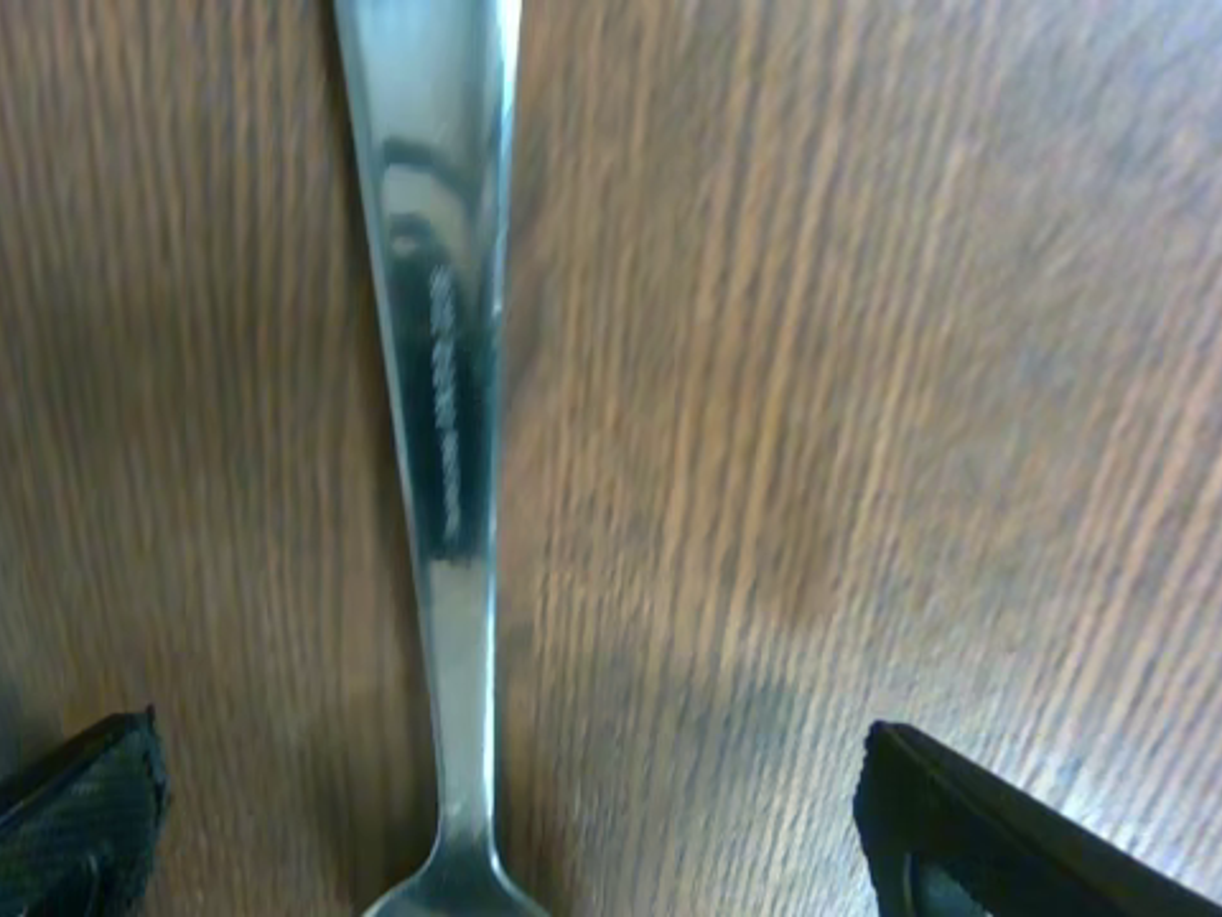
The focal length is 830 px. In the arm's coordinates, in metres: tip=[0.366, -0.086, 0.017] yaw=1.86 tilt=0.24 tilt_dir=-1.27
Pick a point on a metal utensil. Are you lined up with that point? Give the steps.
Metal utensil: pixel (428, 49)
Spot straight below the gripper: (540, 647)
Error right in the image ≈ -0.013 m
Error up in the image ≈ 0.074 m
Image right, in the arm's axes = (cos(yaw), sin(yaw)) = (cos(1.86), sin(1.86)) = (-0.285, 0.958)
Image up, in the arm's axes = (-sin(yaw), cos(yaw)) = (-0.958, -0.285)
Move = error right × image right + error up × image up = -0.013 × (-0.285, 0.958) + 0.074 × (-0.958, -0.285) = (-0.067, -0.034) m
Goal = tip + move = (0.366, -0.086) + (-0.067, -0.034) = (0.299, -0.120) m
Distance to move = √((-0.067)² + (-0.034)²) = 0.075 m
Lined up (within 0.02 m)? 0.075 ≥ 0.02, so no
